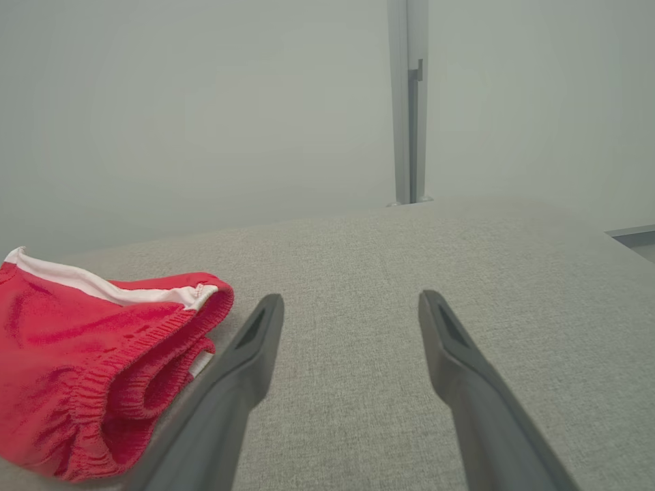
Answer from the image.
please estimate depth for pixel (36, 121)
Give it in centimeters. 57.8 cm.
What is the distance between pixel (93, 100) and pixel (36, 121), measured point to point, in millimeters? 107 mm.
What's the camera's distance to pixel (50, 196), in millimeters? 648 mm.
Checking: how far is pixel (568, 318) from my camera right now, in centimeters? 23.3 cm.
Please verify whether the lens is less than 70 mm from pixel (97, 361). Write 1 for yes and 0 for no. 0
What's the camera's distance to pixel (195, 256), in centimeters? 38.2 cm.
